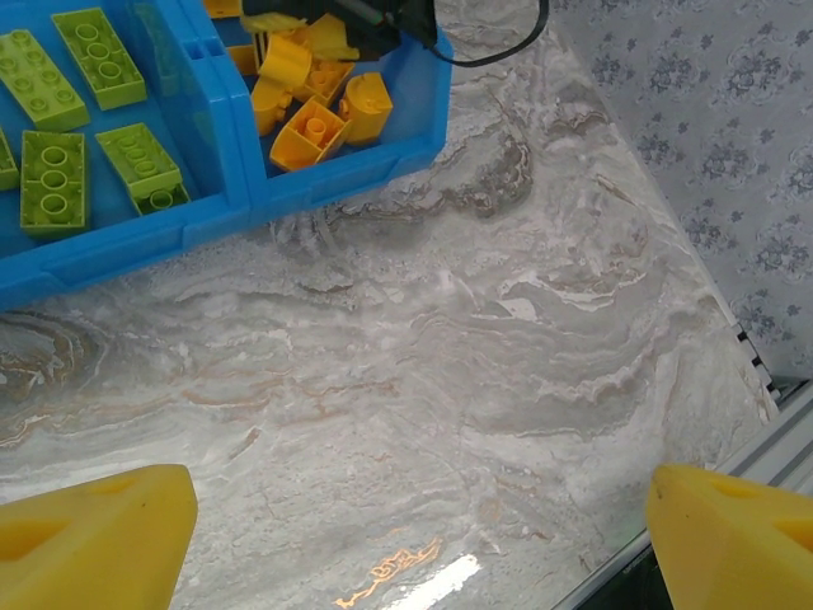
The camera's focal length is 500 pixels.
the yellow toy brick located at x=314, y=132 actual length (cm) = 5.4
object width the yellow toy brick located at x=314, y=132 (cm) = 3.6
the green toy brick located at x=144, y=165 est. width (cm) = 3.1
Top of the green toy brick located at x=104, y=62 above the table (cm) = 2.7
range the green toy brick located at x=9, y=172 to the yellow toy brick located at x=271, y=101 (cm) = 16.4
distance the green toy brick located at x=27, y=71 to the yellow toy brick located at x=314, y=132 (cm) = 18.1
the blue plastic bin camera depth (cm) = 26.8
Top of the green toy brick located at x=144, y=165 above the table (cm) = 3.9
